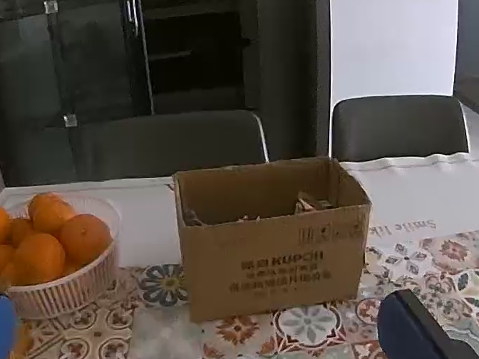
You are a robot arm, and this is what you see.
### depth from camera for the cardboard box at (274, 261)
(in centimeters)
51.0

### Judging by the image, how wide do you think the cardboard box at (274, 261) is (centimeters)?
22.3

